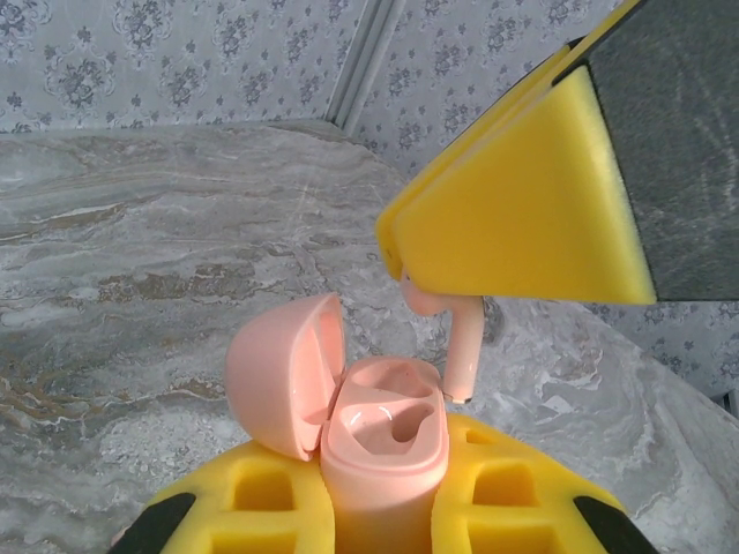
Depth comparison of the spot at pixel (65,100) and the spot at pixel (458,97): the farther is the spot at pixel (458,97).
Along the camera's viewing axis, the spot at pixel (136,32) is 46 centimetres out.
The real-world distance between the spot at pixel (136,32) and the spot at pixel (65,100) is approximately 10 centimetres.
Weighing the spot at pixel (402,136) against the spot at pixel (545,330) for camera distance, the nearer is the spot at pixel (545,330).
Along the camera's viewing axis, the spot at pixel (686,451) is 45 centimetres out.
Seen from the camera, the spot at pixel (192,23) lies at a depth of 50 centimetres.
